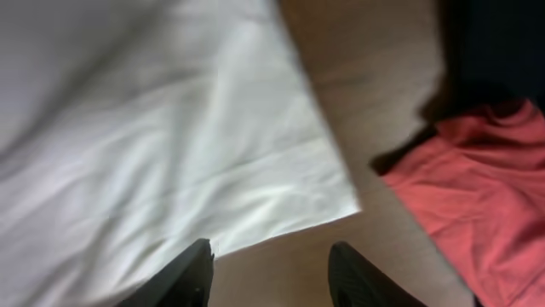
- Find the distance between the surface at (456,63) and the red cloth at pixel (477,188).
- 7.7 cm
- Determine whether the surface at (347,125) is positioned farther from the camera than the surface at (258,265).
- no
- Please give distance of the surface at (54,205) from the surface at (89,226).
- 2.9 cm
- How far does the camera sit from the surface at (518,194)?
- 16.5 cm
